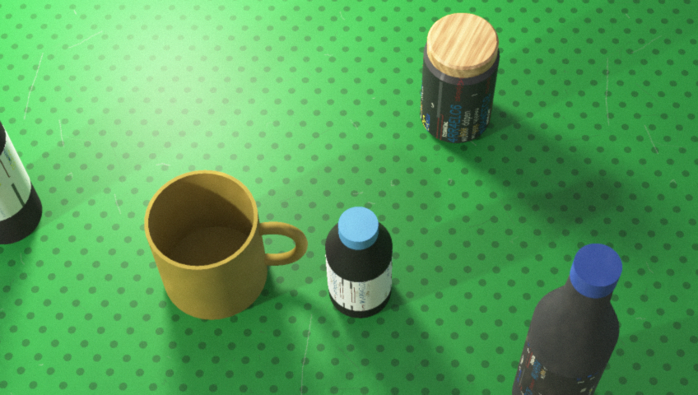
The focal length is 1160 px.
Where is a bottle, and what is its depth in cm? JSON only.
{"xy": [573, 329], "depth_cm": 76.9}
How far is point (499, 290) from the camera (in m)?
0.971
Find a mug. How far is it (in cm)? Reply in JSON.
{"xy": [211, 234], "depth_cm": 99.8}
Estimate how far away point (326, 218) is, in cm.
100.8
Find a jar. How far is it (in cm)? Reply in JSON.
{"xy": [458, 77], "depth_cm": 95.9}
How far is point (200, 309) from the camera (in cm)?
94.7
